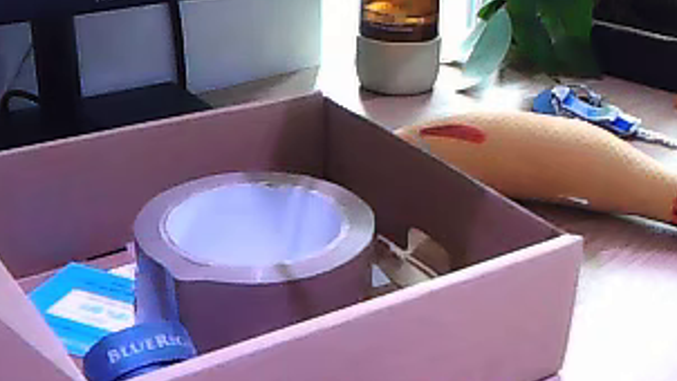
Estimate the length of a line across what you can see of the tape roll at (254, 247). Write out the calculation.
Actual span ≈ 10.0 cm
Opposite edges: (138, 264), (373, 257)
Span in the image = √((373 - 138)² + (264 - 257)²) = 235 px
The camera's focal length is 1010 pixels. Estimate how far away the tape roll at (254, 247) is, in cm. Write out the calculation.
Distance = focal length × actual span / span in the image = 1010 × 10.0 / 235 = 43.0 cm
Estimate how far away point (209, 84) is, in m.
0.760
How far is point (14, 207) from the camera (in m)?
0.480
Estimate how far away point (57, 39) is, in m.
0.629
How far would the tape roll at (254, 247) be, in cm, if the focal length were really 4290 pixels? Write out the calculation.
Distance = focal length × actual span / span in the image = 4290 × 10.0 / 235 = 182.6 cm
